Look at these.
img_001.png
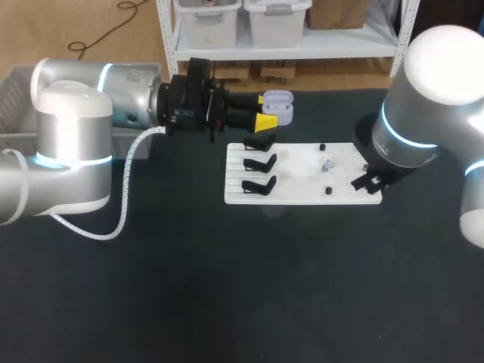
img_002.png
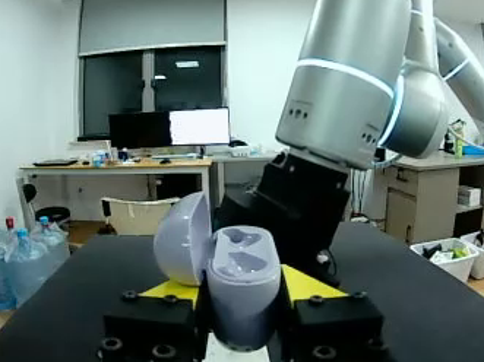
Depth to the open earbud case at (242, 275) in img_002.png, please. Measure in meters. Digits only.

0.10

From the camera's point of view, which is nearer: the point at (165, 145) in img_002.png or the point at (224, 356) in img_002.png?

point at (224, 356) in img_002.png

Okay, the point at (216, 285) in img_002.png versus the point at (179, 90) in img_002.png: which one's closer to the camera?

point at (216, 285) in img_002.png

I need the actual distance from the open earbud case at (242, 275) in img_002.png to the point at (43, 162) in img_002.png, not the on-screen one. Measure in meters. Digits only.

2.90

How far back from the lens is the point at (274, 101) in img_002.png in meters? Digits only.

2.90

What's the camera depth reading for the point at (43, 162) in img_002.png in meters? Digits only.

2.37

